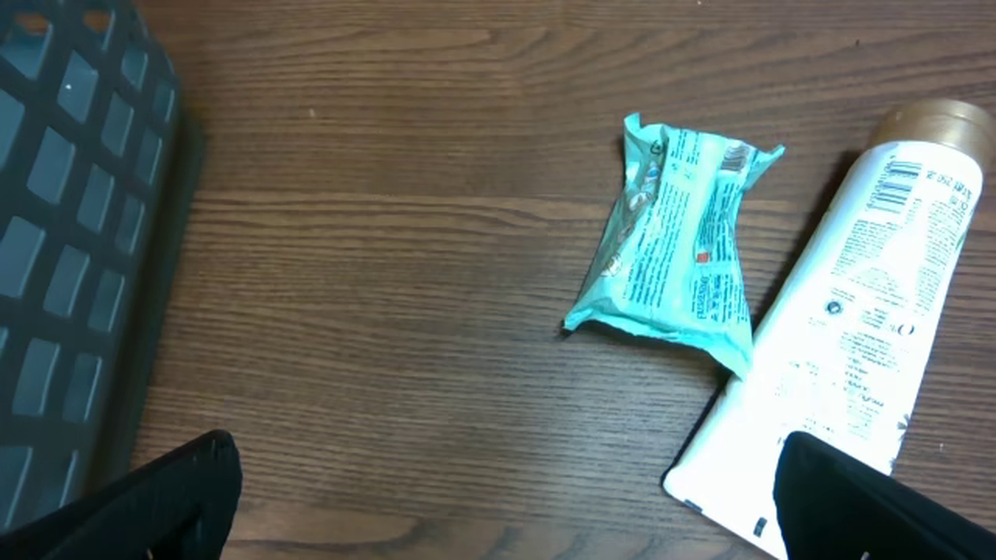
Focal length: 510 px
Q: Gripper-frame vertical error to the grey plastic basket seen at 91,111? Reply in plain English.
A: The gripper's vertical error to the grey plastic basket seen at 91,111, expressed in its own frame, is 4.6 cm up.
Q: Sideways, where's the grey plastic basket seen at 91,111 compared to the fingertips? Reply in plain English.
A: The side-to-side move that centers the gripper on the grey plastic basket is 16.2 cm left.
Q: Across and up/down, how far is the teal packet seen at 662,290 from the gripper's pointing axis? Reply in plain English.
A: In gripper coordinates, pointing the fingers straight at the teal packet seen at 662,290 calls for a shift of 7.0 cm right and 2.7 cm down.
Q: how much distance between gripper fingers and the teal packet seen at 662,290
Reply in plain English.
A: Straight-line range from the fingertips to the teal packet: 14.6 cm.
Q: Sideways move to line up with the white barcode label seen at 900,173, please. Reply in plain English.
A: For the fingers to line up with the white barcode label seen at 900,173, the hand should shift 17.3 cm right.
